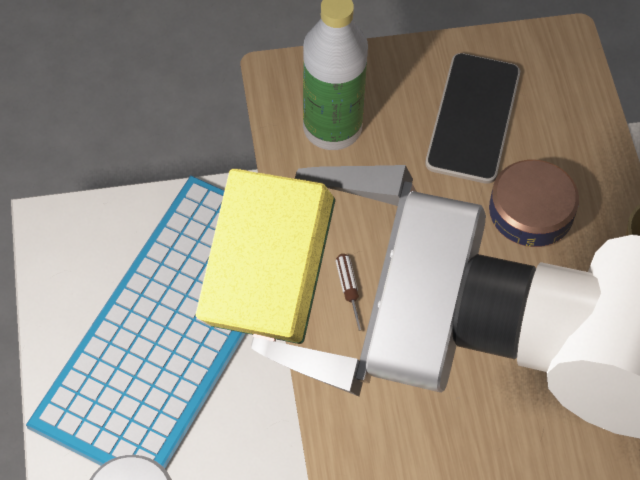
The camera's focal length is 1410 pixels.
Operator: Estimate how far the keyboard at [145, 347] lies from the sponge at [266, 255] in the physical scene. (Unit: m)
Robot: Around 0.40 meters
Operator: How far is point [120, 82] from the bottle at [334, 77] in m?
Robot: Around 1.09 meters
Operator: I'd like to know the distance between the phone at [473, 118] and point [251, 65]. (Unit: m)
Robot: Around 0.24 meters
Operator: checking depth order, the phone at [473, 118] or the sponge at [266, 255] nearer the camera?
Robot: The sponge
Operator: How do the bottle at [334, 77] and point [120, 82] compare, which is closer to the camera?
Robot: The bottle at [334, 77]
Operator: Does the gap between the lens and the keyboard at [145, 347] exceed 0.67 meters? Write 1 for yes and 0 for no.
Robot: 1
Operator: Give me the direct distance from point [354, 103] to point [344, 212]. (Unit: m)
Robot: Around 0.11 meters
